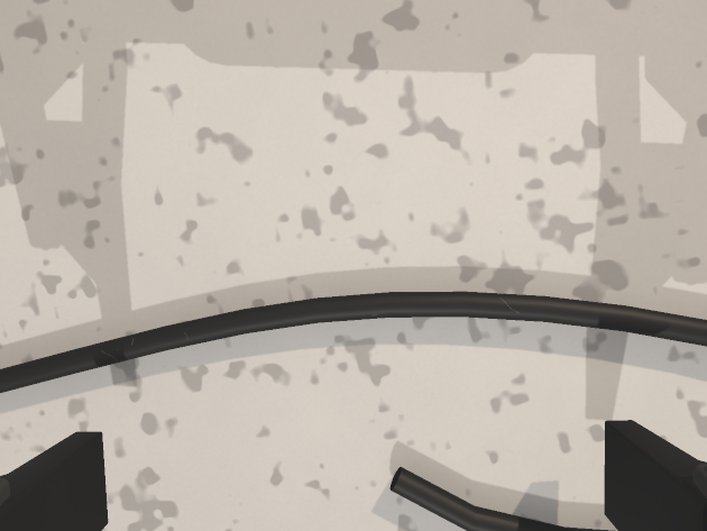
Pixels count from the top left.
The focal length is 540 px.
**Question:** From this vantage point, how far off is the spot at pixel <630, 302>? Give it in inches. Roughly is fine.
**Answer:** 5 inches.

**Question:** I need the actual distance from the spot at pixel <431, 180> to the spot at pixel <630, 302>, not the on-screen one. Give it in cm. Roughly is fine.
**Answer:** 5 centimetres.

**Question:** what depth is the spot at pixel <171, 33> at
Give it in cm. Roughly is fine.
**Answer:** 13 centimetres.

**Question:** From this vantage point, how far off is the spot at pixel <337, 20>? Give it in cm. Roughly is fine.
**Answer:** 12 centimetres.

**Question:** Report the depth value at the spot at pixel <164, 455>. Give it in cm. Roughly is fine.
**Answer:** 14 centimetres.

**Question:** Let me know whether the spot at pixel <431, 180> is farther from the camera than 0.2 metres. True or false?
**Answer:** False.

